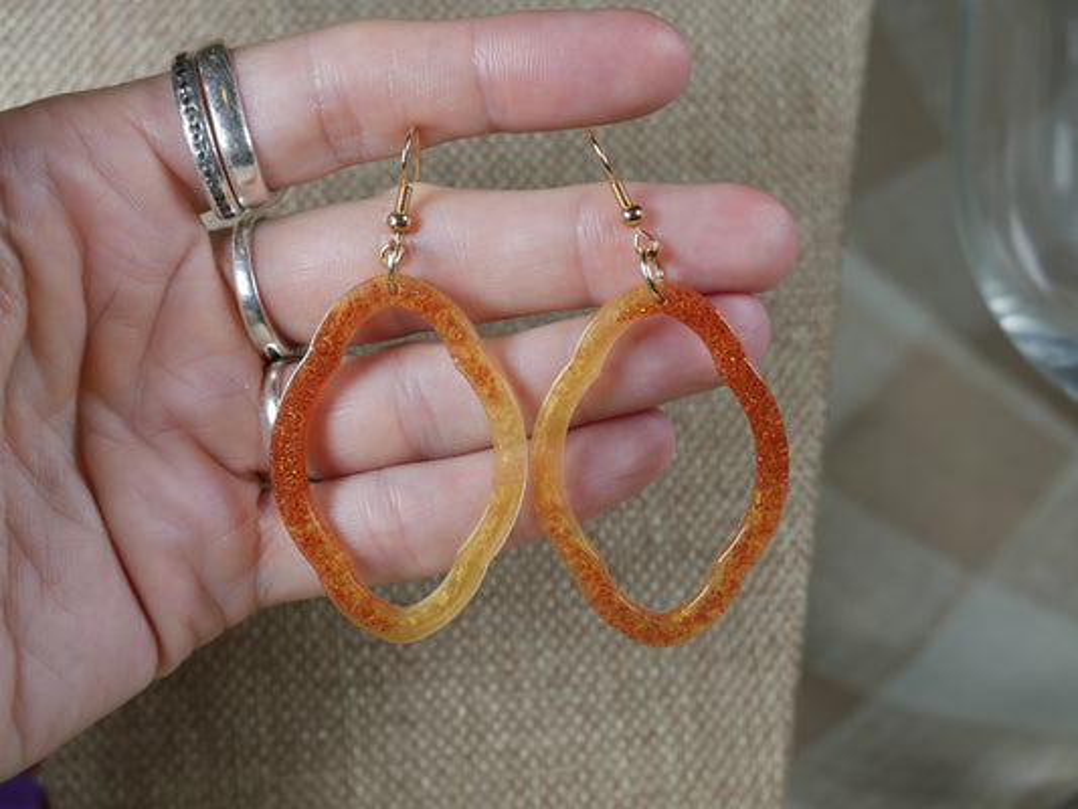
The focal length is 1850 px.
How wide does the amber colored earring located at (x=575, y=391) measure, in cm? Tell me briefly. Just about 3.1 cm.
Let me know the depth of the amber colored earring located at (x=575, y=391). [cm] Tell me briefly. Maybe 22.4 cm.
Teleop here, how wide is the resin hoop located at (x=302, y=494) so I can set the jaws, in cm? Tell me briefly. Approximately 3.1 cm.
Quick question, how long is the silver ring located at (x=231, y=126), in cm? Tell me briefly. Roughly 2.1 cm at its longest.
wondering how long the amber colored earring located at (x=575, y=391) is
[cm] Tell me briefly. It measures roughly 6.4 cm.
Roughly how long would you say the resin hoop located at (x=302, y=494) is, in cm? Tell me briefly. Looks like 4.4 cm.
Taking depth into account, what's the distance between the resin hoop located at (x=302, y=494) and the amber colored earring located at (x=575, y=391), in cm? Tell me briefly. Close to 3.6 cm.
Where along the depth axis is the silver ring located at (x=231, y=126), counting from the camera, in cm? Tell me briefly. About 22.6 cm from the camera.
